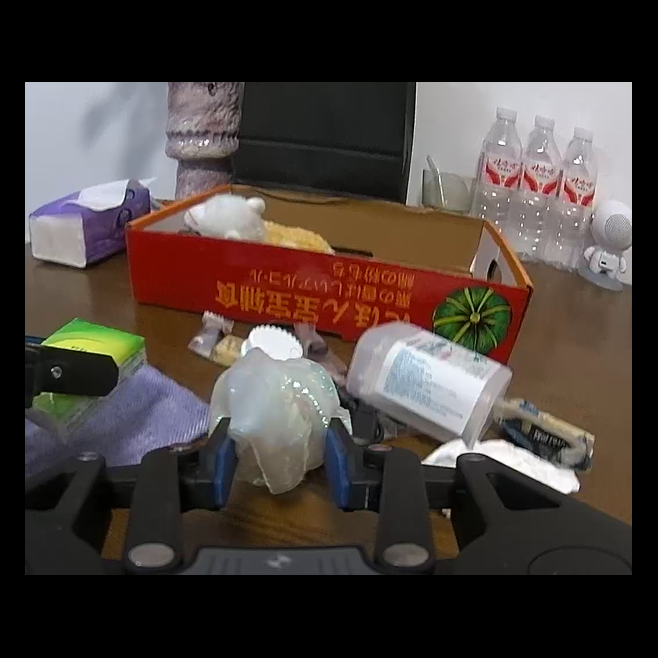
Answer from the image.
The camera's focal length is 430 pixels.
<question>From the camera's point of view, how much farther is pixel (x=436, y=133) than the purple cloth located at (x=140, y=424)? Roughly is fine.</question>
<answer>404 millimetres</answer>
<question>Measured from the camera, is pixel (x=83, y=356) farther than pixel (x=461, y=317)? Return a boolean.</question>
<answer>false</answer>
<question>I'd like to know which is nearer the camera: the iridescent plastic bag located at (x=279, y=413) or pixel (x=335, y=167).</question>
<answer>the iridescent plastic bag located at (x=279, y=413)</answer>
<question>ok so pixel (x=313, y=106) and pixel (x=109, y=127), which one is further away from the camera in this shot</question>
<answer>pixel (x=109, y=127)</answer>
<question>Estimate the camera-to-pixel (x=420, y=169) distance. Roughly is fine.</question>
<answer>661 millimetres</answer>
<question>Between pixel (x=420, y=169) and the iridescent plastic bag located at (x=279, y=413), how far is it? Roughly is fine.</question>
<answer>623 millimetres</answer>
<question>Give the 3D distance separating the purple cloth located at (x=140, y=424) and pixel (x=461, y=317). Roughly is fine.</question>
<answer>228 millimetres</answer>
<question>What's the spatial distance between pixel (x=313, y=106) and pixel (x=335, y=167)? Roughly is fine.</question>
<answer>97 millimetres</answer>
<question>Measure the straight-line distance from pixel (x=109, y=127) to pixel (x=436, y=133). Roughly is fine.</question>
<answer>677 millimetres</answer>
